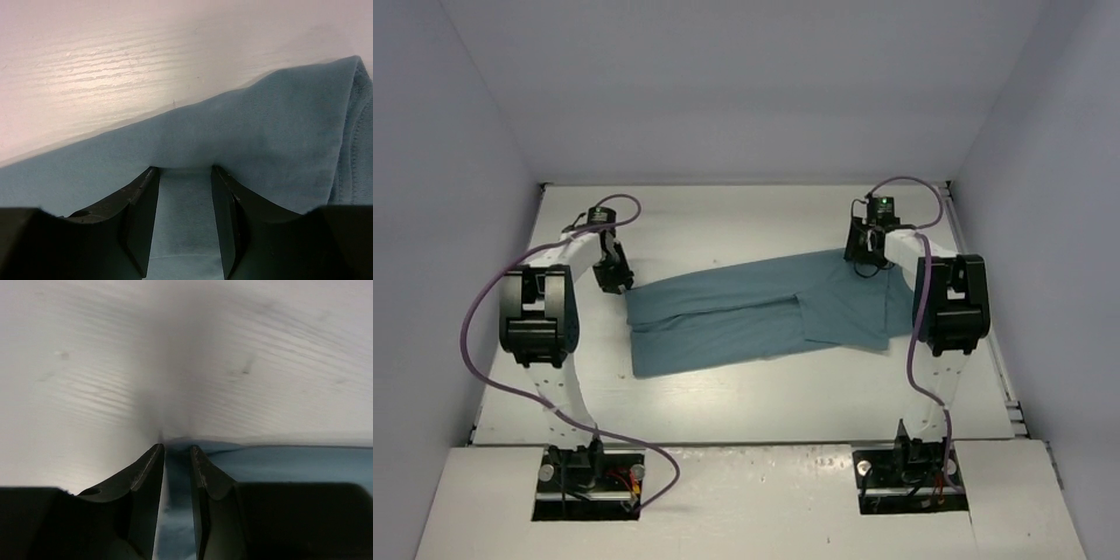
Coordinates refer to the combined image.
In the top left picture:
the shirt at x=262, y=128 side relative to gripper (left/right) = right
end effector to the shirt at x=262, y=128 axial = 1.6 cm
